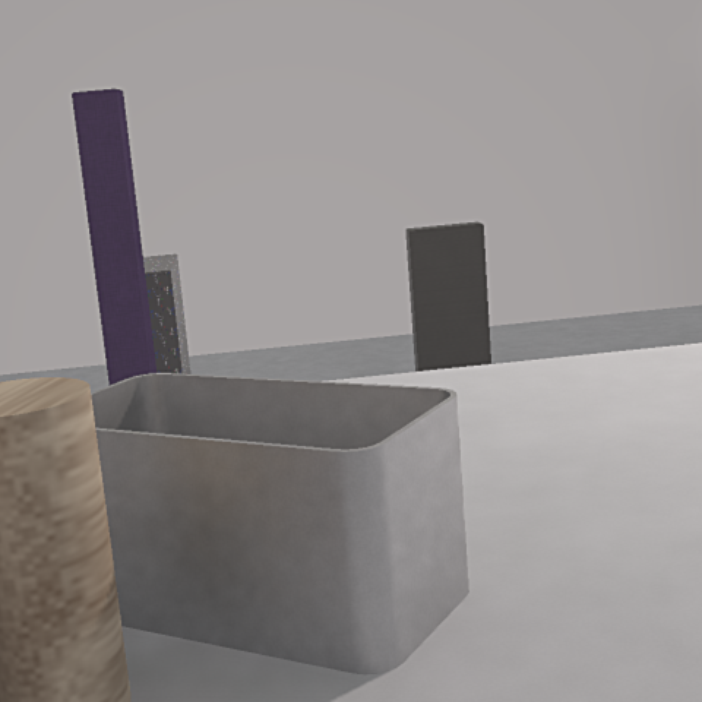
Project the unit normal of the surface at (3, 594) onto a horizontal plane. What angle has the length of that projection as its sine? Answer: 90 deg
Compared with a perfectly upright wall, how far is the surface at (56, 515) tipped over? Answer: 0 deg
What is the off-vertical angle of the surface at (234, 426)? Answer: 0 deg
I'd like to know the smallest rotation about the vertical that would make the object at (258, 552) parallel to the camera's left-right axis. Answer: 28 deg
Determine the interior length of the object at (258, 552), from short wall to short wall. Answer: 12 centimetres
